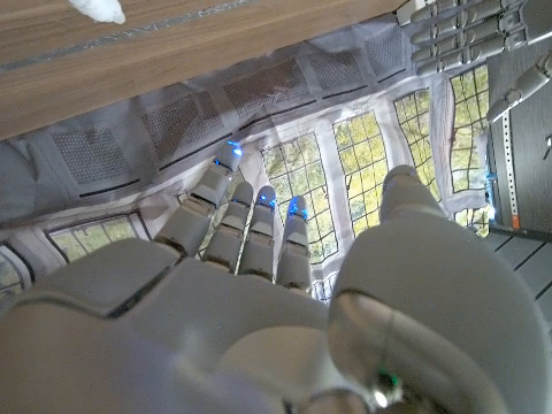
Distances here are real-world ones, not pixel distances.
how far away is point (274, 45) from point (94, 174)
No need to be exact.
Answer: roughly 20 in
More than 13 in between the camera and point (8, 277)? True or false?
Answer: true
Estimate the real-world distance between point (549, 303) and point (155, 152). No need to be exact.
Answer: roughly 81 in
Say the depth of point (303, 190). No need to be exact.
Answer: roughly 27 in
